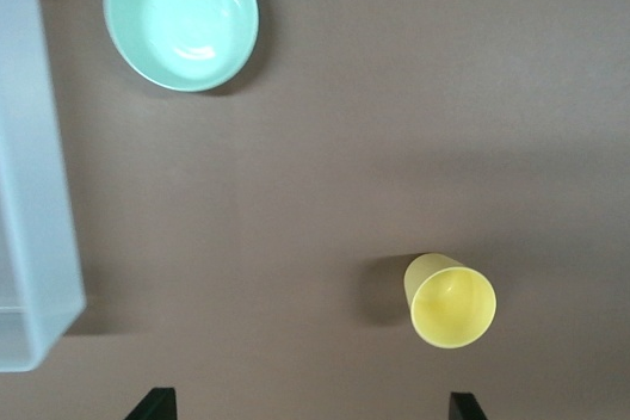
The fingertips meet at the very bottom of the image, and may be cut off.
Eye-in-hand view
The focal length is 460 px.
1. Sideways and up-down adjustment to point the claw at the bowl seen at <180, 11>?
left: 13.4 centimetres / up: 24.5 centimetres
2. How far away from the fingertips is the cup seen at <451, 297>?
33.4 centimetres
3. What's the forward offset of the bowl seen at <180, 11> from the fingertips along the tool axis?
26.5 centimetres
